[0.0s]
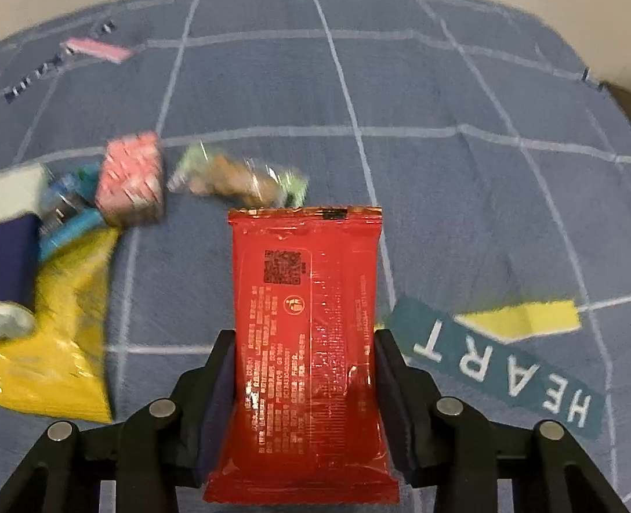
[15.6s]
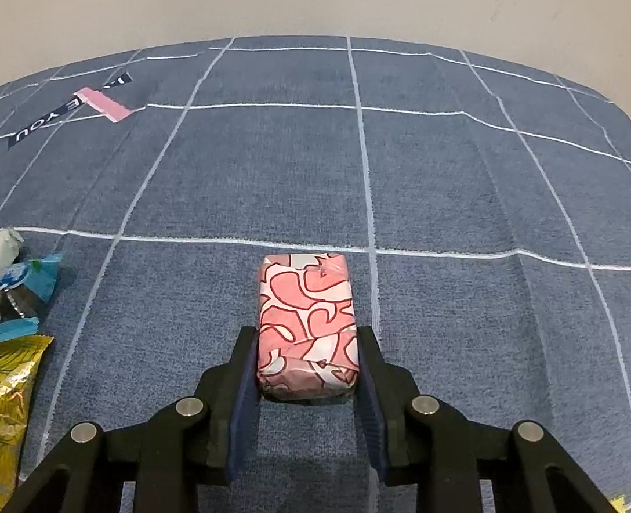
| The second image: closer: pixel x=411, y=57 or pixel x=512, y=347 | pixel x=512, y=347 |
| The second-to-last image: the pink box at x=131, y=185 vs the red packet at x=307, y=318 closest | red packet |
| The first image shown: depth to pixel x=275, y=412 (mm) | 102 |
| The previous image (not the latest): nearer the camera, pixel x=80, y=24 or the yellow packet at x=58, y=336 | yellow packet at x=58, y=336 |
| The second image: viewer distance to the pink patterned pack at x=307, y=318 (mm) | 112 |
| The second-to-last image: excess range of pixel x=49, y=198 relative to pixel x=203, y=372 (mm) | 59 |
